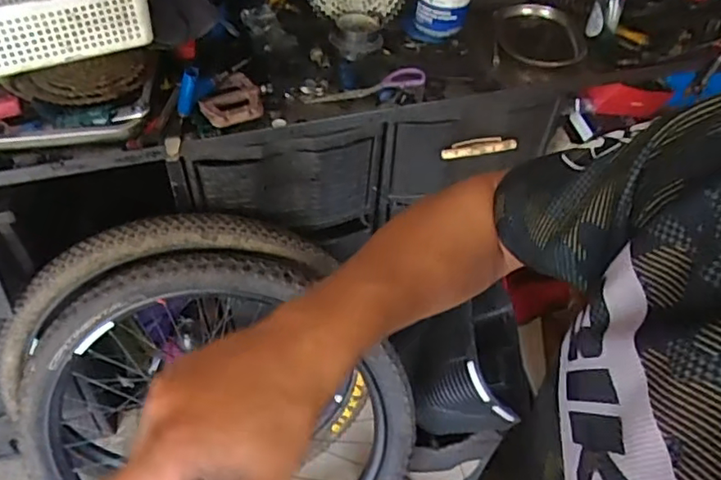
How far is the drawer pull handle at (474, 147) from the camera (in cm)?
105.0
